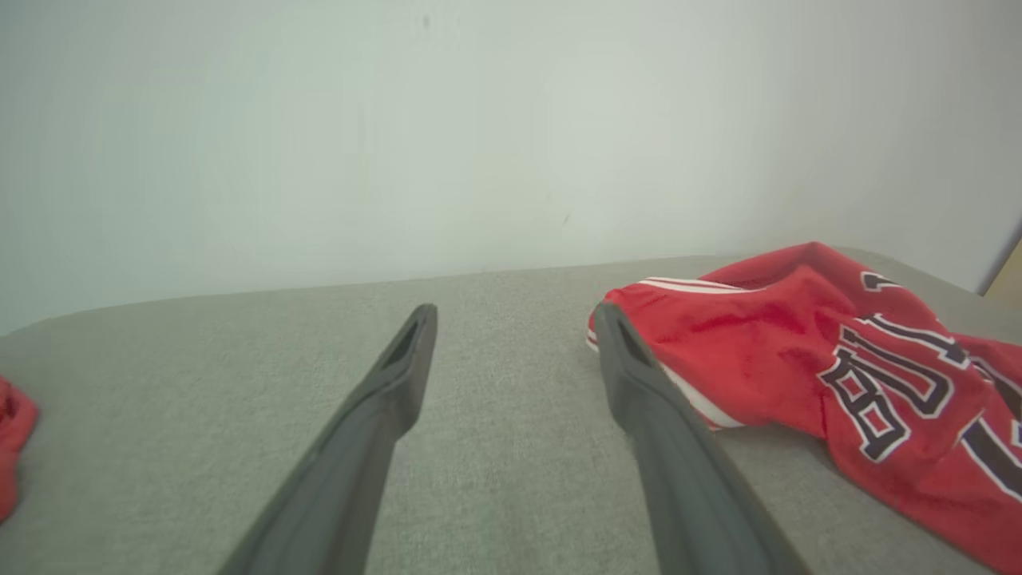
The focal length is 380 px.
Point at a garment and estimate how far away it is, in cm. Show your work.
Location: (796, 344)
Edge pixels: (813, 434), (891, 280)
Apparent size = sqrt((891 - 813)^2 + (434 - 280)^2) = 173 px
Physical size: about 10.1 cm
Distance from the camera = focal length * physical size / apparent size = 380 * 10.1 / 173 = 22.2 cm
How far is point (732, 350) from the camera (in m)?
0.231
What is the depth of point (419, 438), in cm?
21.6
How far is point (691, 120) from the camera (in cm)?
54.9
